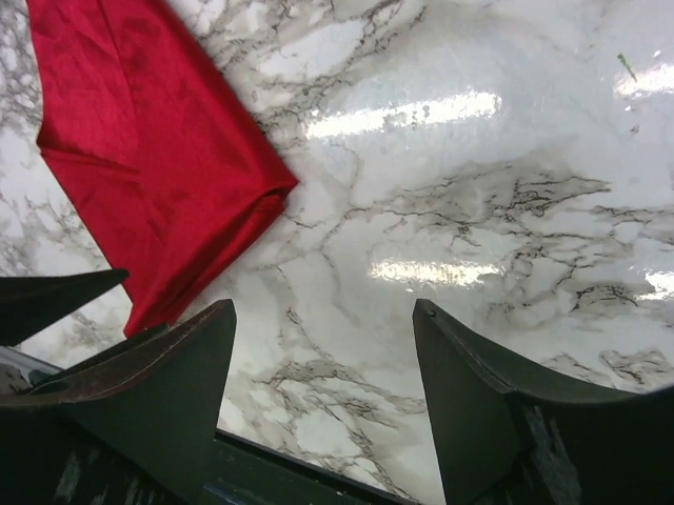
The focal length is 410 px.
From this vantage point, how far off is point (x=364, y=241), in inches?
9.8 inches
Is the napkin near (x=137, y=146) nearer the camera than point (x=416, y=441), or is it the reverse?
point (x=416, y=441)
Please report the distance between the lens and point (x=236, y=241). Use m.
0.281 meters
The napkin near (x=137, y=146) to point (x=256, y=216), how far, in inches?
5.9 inches
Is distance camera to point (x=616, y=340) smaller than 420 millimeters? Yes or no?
yes
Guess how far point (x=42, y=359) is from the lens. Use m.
0.558 meters
